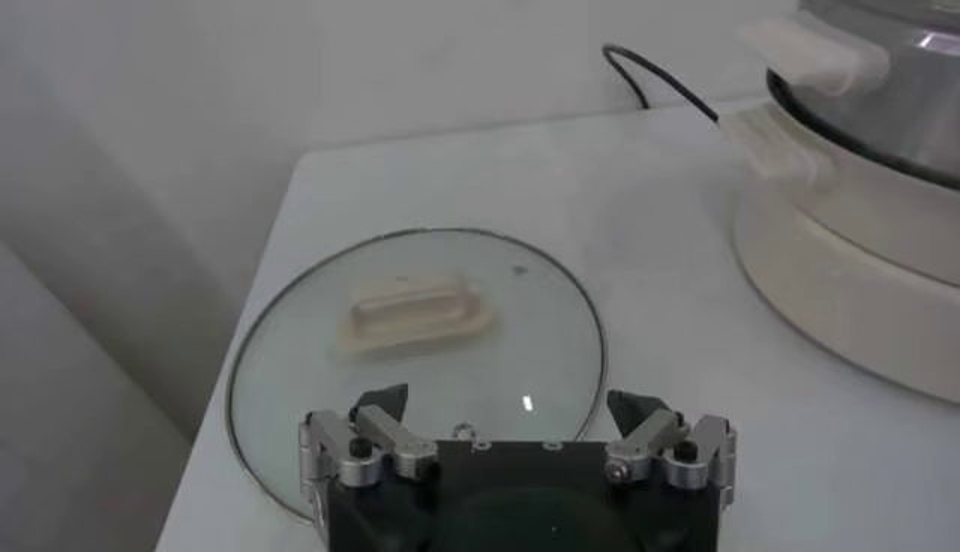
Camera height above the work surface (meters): 0.30
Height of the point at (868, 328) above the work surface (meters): 0.04
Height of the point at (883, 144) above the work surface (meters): 0.15
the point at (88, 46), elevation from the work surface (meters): 0.15
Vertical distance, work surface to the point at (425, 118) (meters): 0.02
